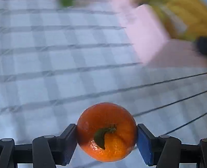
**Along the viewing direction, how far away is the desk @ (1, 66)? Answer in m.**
0.205 m

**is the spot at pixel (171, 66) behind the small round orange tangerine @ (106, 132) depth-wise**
yes

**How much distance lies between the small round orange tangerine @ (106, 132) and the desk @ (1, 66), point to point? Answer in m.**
0.155 m

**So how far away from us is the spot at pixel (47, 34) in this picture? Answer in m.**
0.258 m

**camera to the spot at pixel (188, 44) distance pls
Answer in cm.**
27.3 cm

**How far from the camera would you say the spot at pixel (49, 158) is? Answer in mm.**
77 mm

